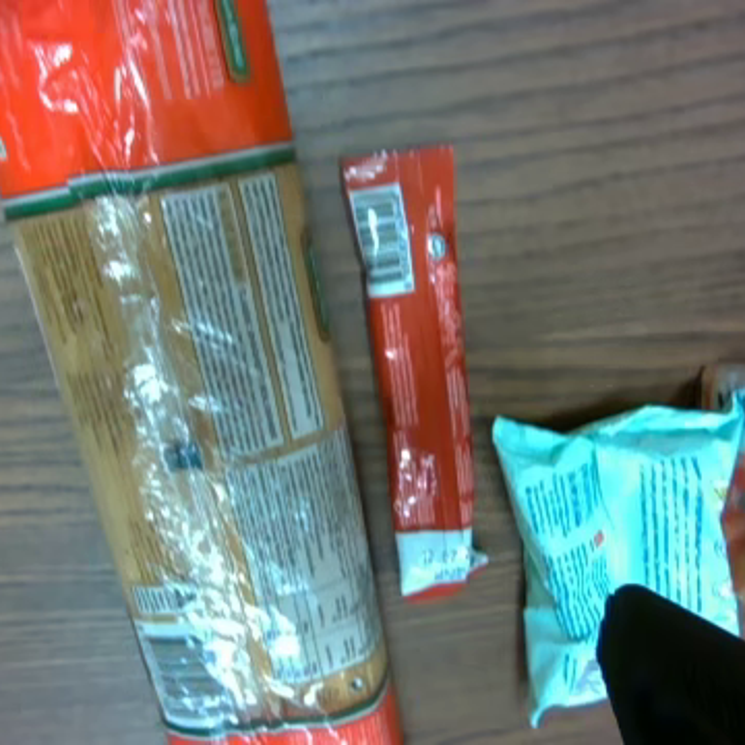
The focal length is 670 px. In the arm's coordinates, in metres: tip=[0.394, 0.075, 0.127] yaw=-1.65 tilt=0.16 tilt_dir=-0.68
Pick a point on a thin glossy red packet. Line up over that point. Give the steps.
Thin glossy red packet: pixel (400, 185)
Going straight down, the gripper lands at: (251, 394)
Offset right in the image ≈ 0.046 m
Offset up in the image ≈ 0.055 m
Image right, in the arm's axes = (cos(yaw), sin(yaw)) = (cos(-1.65), sin(-1.65)) = (-0.079, -0.997)
Image up, in the arm's axes = (-sin(yaw), cos(yaw)) = (0.997, -0.079)
Move = offset right × image right + offset up × image up = 0.046 × (-0.079, -0.997) + 0.055 × (0.997, -0.079) = (0.051, -0.050) m
New position = tip + move = (0.394, 0.075) + (0.051, -0.050) = (0.445, 0.025) m
Distance to move = √(0.051² + (-0.050)²) = 0.071 m
Lined up before moving (within 0.02 m)? 0.071 ≥ 0.02, so no
